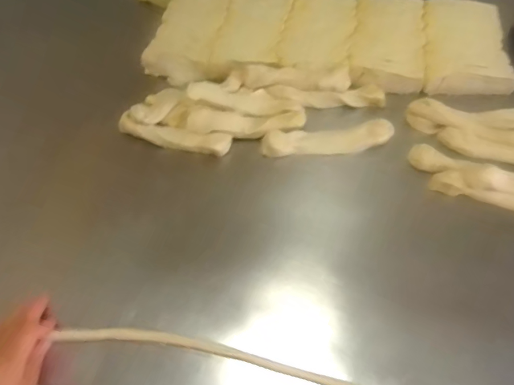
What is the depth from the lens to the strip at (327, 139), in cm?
54.6
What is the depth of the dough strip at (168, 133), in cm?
55.8
